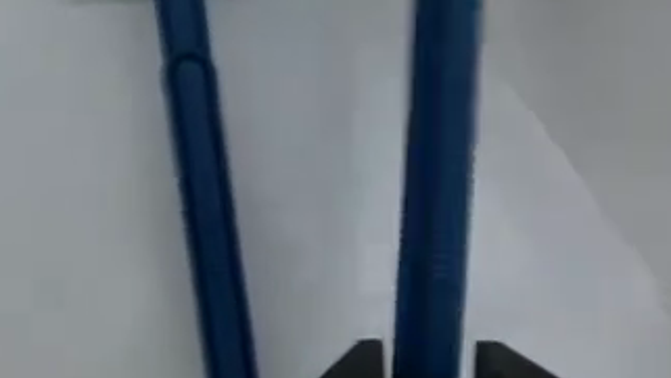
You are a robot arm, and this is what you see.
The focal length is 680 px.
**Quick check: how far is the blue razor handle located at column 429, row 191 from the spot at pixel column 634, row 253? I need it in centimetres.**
about 9.0 cm

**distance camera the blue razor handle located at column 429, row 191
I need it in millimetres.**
about 101 mm

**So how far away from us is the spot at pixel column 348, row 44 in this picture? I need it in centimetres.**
about 15.2 cm

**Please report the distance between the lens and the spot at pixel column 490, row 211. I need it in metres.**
about 0.157 m

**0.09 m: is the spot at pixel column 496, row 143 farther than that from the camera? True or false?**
true

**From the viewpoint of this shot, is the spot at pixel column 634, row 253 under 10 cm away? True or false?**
false

